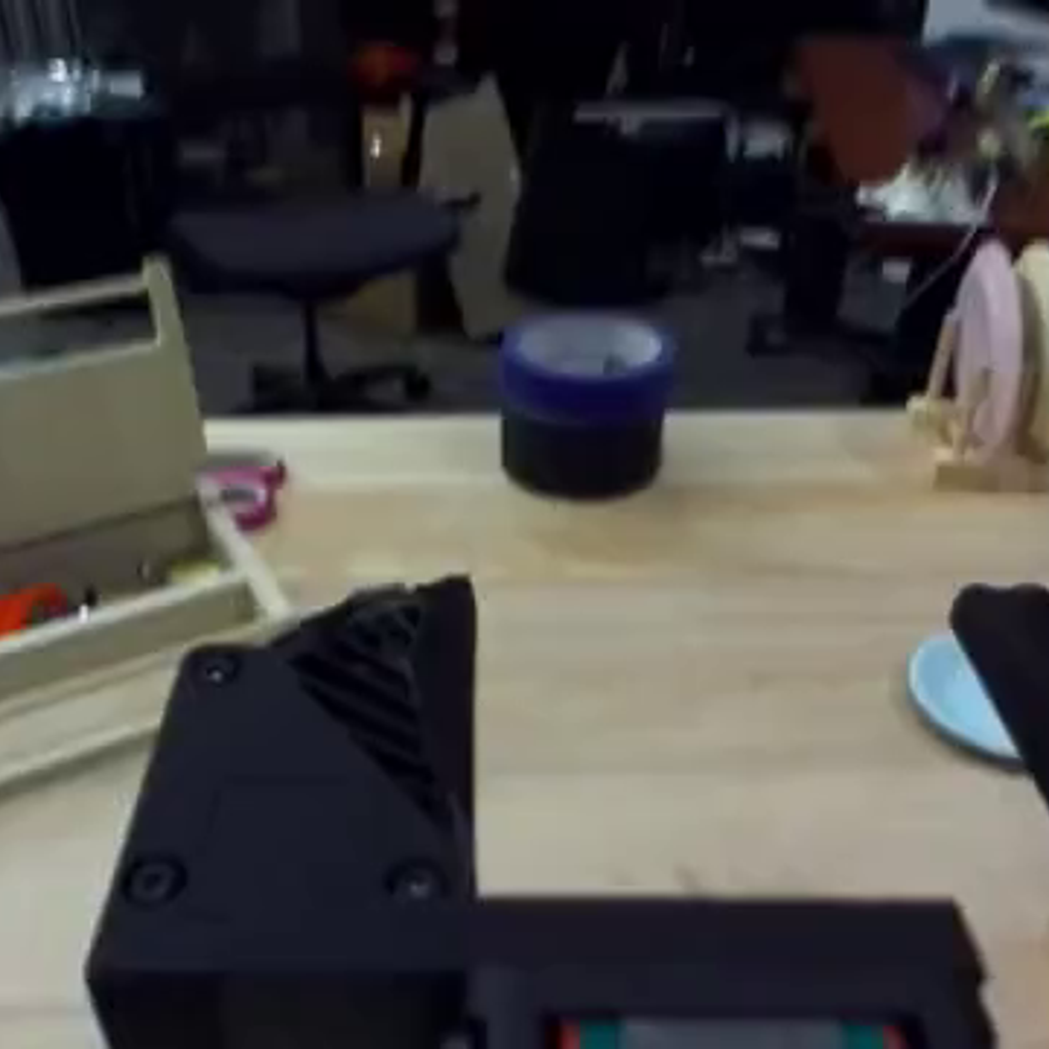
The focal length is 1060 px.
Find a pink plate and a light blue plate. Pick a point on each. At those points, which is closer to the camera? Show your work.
Pink plate: pixel (989, 307), depth ≈ 56.1 cm
Light blue plate: pixel (957, 709), depth ≈ 44.0 cm
Depths: 44.0 < 56.1
Closer: light blue plate
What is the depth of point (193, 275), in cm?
200.2
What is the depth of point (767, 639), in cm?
48.6
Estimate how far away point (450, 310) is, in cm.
308.2
